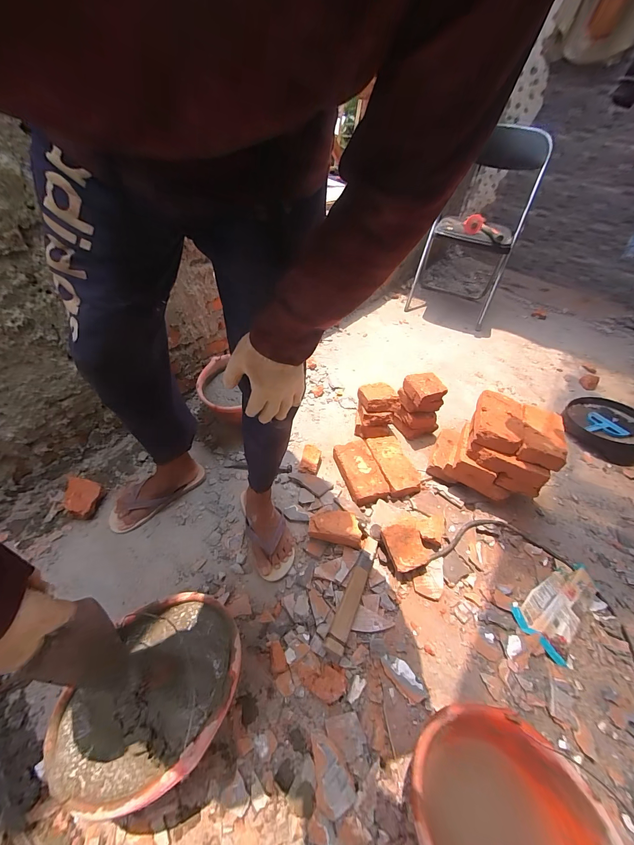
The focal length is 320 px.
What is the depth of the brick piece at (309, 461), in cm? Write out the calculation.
Endpoints: (315, 445), (306, 473)
Actual span ≈ 9.0 cm
Span in pixels = √((315 − 306)² + (473 − 445)²) = 29 px
Depth = focal length × actual span ÷ span in pixels = 320 × 9.0 ÷ 29 = 99.3 cm
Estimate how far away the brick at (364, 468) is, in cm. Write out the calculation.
Endpoints: (347, 443), (374, 503)
Actual span ≈ 19.8 cm
Span in pixels = √((374 − 347)² + (503 − 443)²) = 66 px
Depth = focal length × actual span ÷ span in pixels = 320 × 19.8 ÷ 66 = 96.0 cm
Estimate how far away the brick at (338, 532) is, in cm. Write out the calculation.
Endpoints: (309, 519), (362, 532)
Actual span ≈ 13.7 cm
Span in pixels = √((362 − 309)² + (532 − 519)²) = 55 px
Depth = focal length × actual span ÷ span in pixels = 320 × 13.7 ÷ 55 = 79.7 cm
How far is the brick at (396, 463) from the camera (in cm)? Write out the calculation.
Endpoints: (382, 437), (409, 495)
Actual span ≈ 19.7 cm
Span in pixels = √((409 − 382)² + (495 − 437)²) = 64 px
Depth = focal length × actual span ÷ span in pixels = 320 × 19.7 ÷ 64 = 98.5 cm
